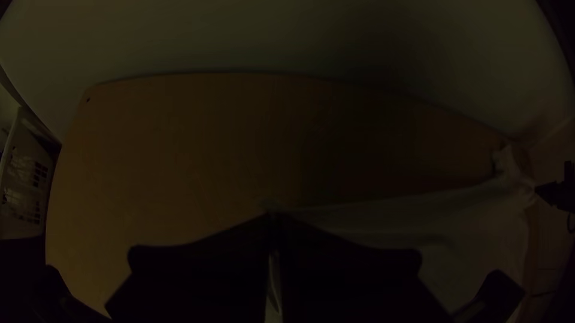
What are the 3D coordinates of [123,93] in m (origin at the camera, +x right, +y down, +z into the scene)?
(-0.195, -0.092, 0.203)

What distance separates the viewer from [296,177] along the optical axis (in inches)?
7.06

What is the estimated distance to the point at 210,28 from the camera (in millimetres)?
181

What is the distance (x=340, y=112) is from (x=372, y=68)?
0.298ft

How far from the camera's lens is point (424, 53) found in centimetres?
18.3

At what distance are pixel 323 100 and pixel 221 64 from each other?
13.2 cm

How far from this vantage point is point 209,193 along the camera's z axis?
169mm

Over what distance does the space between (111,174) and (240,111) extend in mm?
153

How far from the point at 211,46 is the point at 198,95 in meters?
0.062

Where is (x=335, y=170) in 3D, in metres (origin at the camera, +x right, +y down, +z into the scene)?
(0.055, 0.006, 0.185)

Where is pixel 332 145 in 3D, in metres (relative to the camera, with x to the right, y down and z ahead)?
(0.055, -0.018, 0.193)

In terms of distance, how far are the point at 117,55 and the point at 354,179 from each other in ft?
1.071

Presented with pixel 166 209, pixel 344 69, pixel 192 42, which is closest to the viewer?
pixel 166 209

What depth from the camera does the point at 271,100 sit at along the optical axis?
0.680 feet

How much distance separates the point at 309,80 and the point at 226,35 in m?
0.107

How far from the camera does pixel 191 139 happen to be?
18.6cm

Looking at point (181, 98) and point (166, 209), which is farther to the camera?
point (181, 98)

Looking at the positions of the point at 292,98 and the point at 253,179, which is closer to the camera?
the point at 253,179

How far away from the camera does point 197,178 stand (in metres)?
0.173

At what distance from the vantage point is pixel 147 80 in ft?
0.691

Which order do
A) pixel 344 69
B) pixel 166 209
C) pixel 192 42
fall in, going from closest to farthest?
pixel 166 209 → pixel 192 42 → pixel 344 69

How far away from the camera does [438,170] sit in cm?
19.4

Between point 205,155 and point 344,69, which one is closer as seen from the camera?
point 205,155
